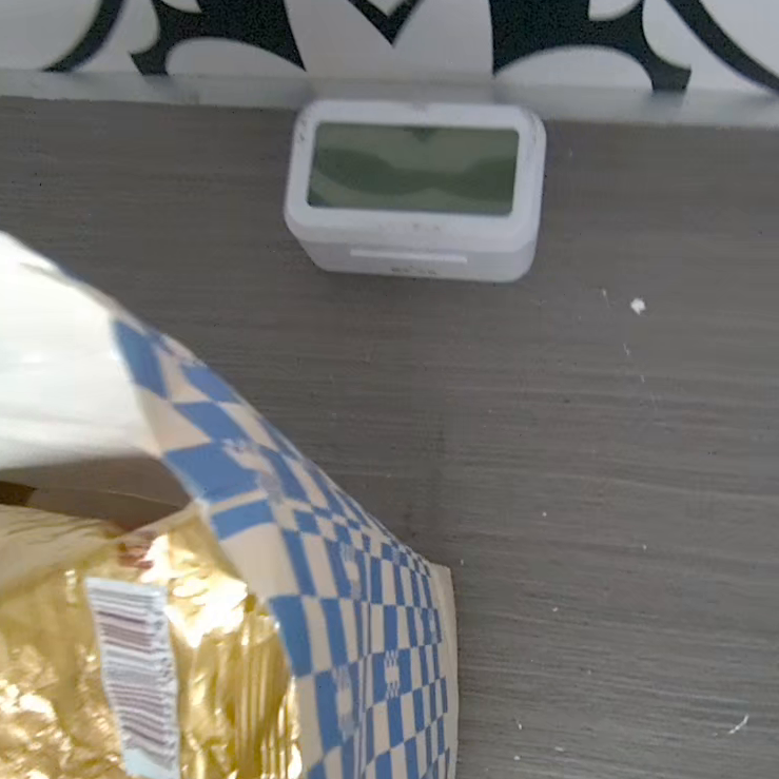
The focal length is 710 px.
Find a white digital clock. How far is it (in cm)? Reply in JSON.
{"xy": [412, 193], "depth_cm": 36.9}
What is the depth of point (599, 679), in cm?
35.4
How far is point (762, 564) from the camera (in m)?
0.356
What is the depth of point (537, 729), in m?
0.353
